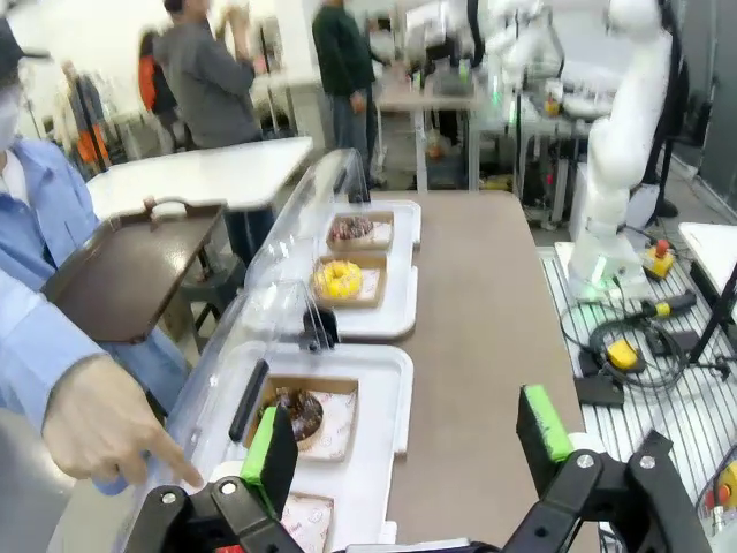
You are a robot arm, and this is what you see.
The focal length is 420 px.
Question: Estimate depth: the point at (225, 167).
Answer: About 149.2 centimetres

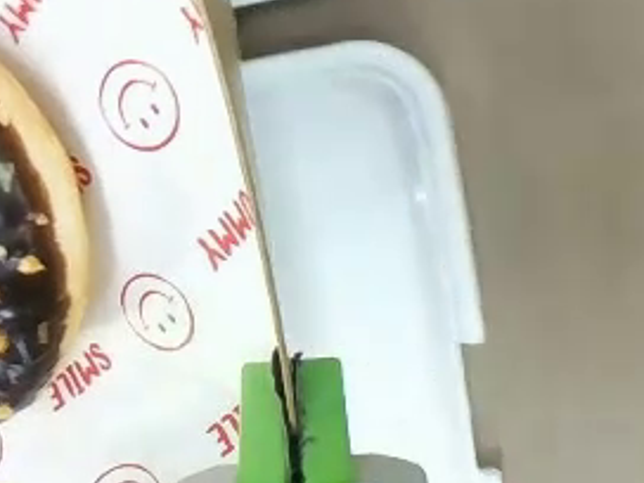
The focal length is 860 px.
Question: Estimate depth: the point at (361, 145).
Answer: About 46.7 centimetres

